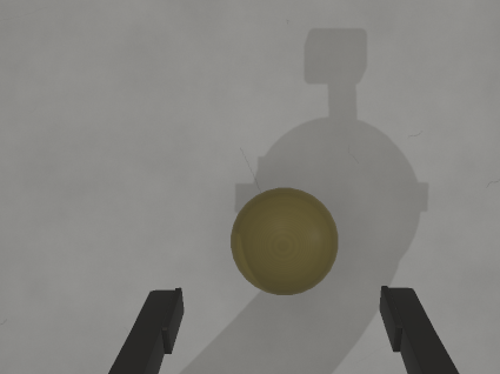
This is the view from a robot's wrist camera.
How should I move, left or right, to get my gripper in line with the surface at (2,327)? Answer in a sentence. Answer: The side of the gripper that the surface at (2,327) is on is the left.
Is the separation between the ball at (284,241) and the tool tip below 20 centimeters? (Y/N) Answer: Y
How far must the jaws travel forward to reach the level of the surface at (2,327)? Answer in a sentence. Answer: The forward offset of the surface at (2,327) from the gripper's fingertips along the gripper's pointing direction is 17.7 centimeters.
